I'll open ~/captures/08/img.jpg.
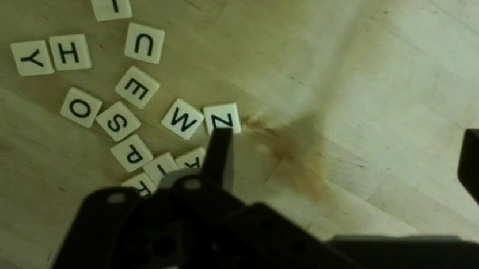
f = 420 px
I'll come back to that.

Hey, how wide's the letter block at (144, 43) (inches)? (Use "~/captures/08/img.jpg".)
0.8 inches
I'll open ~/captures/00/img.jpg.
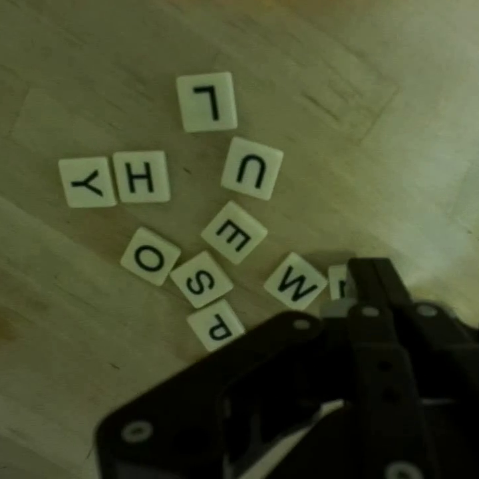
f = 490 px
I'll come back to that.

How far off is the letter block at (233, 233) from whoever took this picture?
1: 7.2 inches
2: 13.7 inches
1
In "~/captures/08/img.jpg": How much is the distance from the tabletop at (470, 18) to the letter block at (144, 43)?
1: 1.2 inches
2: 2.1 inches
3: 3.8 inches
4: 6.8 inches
4
